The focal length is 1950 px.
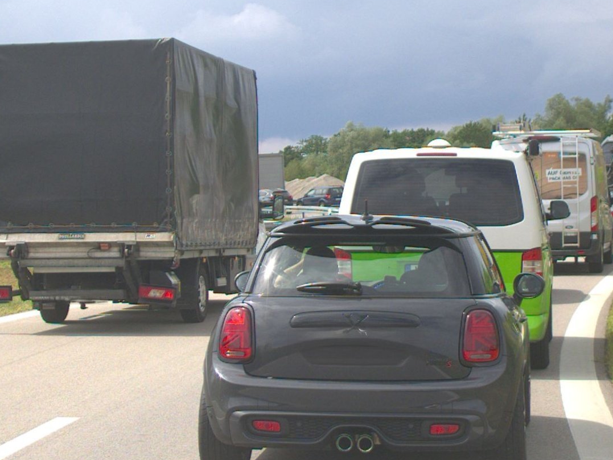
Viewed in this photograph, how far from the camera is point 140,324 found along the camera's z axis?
76.8ft

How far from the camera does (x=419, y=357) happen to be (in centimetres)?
992

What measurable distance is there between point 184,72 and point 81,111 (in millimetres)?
1201

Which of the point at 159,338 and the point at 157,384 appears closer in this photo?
the point at 157,384

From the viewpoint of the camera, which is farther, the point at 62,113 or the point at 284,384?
the point at 62,113

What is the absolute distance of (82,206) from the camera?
68.9ft

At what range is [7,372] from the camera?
17.1 m

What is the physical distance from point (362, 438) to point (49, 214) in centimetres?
1112

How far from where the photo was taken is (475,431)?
9802 millimetres

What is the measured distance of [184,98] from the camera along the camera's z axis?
68.7 ft

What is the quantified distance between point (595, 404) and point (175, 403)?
3.10 meters

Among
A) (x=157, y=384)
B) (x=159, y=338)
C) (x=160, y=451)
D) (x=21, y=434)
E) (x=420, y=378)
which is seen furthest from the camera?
(x=159, y=338)

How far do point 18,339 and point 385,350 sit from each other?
445 inches

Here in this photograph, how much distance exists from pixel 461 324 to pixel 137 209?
11.4 m

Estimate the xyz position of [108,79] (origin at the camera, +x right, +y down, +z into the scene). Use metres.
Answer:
(-2.15, -1.62, 21.05)

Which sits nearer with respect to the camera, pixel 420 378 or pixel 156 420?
pixel 420 378

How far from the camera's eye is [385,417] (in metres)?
9.84

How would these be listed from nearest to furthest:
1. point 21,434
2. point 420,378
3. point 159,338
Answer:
point 420,378
point 21,434
point 159,338

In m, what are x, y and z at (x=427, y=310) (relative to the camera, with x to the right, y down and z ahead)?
(0.62, 0.41, 10.00)

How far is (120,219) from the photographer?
20.9m

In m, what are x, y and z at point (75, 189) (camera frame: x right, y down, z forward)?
(-2.50, -0.44, 21.05)

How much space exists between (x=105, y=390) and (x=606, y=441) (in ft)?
15.3

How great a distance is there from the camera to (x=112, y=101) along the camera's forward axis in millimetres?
21046
